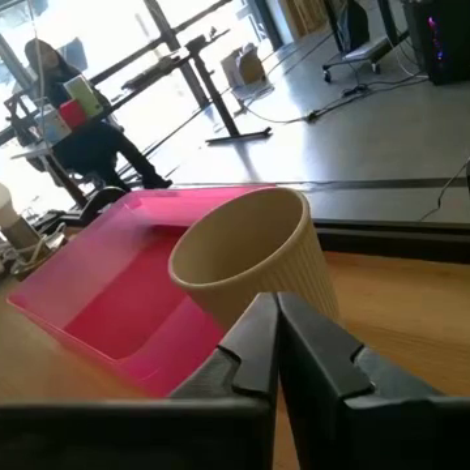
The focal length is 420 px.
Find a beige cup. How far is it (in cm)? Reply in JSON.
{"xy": [247, 253], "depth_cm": 26.9}
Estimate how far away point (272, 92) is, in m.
4.09
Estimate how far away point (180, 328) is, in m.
0.28
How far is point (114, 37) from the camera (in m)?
3.95
